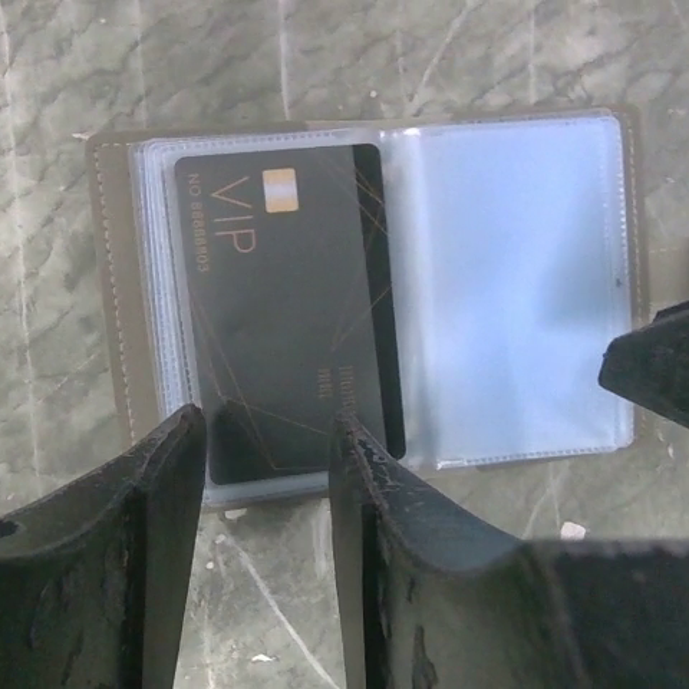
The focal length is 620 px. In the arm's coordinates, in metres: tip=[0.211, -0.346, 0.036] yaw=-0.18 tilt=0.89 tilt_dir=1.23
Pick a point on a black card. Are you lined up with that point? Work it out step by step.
Black card: at (287, 316)
Where the gripper would land if lowered straight down: (257, 414)
Gap right in the image: about 0.008 m
Gap up in the image: about 0.026 m
Image right, in the arm's axes = (cos(yaw), sin(yaw)) = (cos(-0.18), sin(-0.18)) = (0.984, -0.179)
Image up, in the arm's axes = (-sin(yaw), cos(yaw)) = (0.179, 0.984)
Move = gap right * image right + gap up * image up = 0.008 * (0.984, -0.179) + 0.026 * (0.179, 0.984) = (0.013, 0.024) m
New position = tip + move = (0.211, -0.346) + (0.013, 0.024) = (0.224, -0.322) m
Distance to move = sqrt(0.013^2 + 0.024^2) = 0.027 m
Lined up (within 0.02 m)? 0.027 >= 0.02, so no
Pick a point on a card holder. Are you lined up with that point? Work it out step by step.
Card holder: at (516, 287)
Where the gripper would land if lowered straight down: (257, 414)
Gap right in the image: about 0.074 m
Gap up in the image: about 0.035 m
Image right, in the arm's axes = (cos(yaw), sin(yaw)) = (cos(-0.18), sin(-0.18)) = (0.984, -0.179)
Image up, in the arm's axes = (-sin(yaw), cos(yaw)) = (0.179, 0.984)
Move = gap right * image right + gap up * image up = 0.074 * (0.984, -0.179) + 0.035 * (0.179, 0.984) = (0.079, 0.021) m
New position = tip + move = (0.211, -0.346) + (0.079, 0.021) = (0.290, -0.325) m
Distance to move = sqrt(0.079^2 + 0.021^2) = 0.082 m
Lined up (within 0.02 m)? 0.082 >= 0.02, so no
